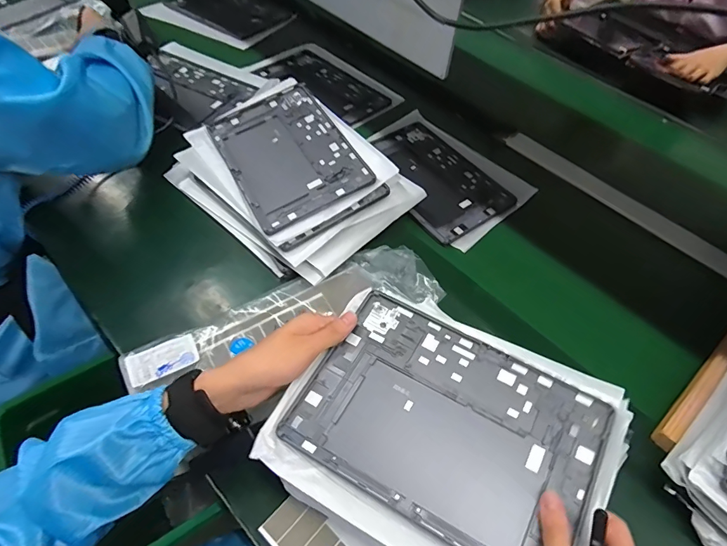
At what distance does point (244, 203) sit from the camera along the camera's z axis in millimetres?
583

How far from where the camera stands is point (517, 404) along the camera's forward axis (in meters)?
0.359

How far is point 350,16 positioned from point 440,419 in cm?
78.8

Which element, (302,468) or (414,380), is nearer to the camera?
(302,468)

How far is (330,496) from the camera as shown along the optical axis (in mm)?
330

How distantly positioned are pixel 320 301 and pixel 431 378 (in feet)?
0.702

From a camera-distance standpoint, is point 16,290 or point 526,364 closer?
point 526,364

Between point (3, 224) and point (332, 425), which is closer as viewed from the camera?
point (332, 425)

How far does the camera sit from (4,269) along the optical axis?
64.0 cm

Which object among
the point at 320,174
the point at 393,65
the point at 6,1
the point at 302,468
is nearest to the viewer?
the point at 302,468

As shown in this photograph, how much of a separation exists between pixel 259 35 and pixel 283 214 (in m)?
0.609

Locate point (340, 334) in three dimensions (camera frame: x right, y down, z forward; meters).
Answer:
(-0.019, 0.060, 0.395)

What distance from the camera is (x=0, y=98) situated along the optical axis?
1.537ft

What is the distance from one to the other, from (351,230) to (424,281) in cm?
11.9

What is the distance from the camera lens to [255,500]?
0.419 metres

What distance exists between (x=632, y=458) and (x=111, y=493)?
0.514 m

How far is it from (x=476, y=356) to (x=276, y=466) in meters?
0.202

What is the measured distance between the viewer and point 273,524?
0.404 m

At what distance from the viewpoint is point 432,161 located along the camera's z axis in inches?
28.48

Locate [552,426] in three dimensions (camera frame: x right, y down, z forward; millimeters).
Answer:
(168, 137, 344)

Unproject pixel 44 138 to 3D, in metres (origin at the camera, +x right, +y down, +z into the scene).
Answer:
(-0.375, -0.157, 0.547)

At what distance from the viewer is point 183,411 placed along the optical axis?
1.167ft

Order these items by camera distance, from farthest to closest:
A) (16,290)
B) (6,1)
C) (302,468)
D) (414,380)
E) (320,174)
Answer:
(6,1) → (16,290) → (320,174) → (414,380) → (302,468)
